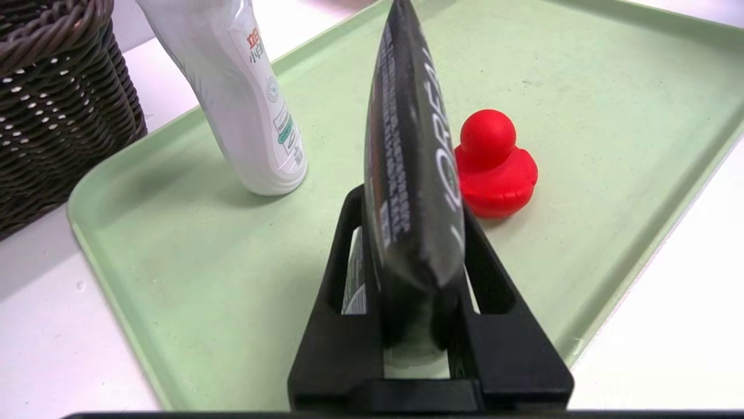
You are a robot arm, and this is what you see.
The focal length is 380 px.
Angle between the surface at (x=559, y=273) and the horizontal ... 1°
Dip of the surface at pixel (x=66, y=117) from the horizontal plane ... 67°
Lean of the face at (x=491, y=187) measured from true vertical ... 72°
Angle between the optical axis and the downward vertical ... 37°
